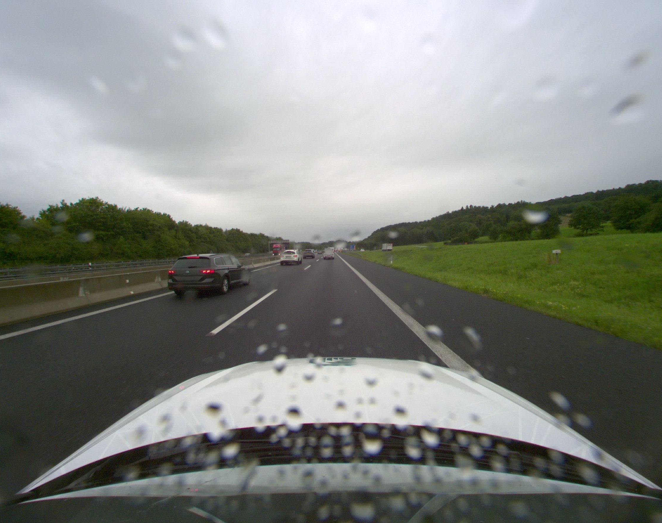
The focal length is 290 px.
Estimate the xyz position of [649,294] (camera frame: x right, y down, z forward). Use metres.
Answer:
(8.49, 0.86, 7.76)

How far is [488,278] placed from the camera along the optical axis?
1333 centimetres

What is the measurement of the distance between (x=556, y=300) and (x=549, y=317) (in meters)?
1.59

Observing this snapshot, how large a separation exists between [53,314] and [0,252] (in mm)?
51334

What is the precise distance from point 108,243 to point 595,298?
75.9 meters

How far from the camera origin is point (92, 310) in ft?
25.2

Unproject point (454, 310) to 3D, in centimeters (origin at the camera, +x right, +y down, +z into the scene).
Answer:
(300, 117, 701)

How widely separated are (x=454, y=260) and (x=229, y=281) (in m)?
17.7

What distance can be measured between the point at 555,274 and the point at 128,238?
3055 inches

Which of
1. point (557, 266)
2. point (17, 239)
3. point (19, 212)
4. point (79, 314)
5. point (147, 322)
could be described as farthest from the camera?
point (19, 212)

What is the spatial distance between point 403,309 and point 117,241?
73.5m

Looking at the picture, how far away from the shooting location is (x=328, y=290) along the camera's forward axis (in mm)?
11090

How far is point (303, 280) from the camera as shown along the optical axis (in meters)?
14.9

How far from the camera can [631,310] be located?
662 centimetres

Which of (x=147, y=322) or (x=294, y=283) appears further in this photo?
(x=294, y=283)

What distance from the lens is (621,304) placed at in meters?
7.70

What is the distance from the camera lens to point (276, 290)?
36.5ft

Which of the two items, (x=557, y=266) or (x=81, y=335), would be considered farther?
(x=557, y=266)

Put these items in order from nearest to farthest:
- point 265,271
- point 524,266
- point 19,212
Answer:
point 524,266 → point 265,271 → point 19,212

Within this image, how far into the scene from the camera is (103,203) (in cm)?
6288

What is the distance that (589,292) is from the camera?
355 inches

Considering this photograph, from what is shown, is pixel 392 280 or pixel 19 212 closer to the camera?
pixel 392 280

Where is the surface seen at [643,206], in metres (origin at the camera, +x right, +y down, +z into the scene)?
(82.69, -14.46, 75.85)
